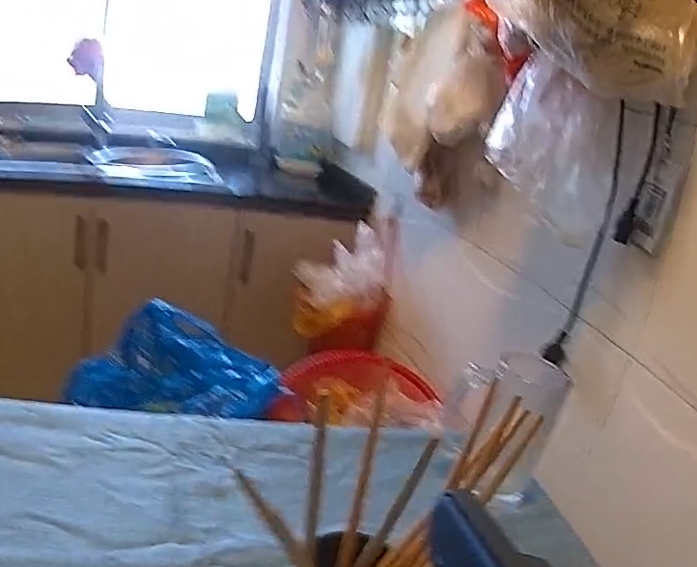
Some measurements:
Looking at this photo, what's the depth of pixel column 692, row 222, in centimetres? 63.0 centimetres
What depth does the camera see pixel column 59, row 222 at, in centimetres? 132.1 centimetres
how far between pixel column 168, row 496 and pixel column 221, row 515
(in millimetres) 52 millimetres
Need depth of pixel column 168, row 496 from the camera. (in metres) 0.490 metres
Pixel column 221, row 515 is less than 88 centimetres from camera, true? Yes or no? yes
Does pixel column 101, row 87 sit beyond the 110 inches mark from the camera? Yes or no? no
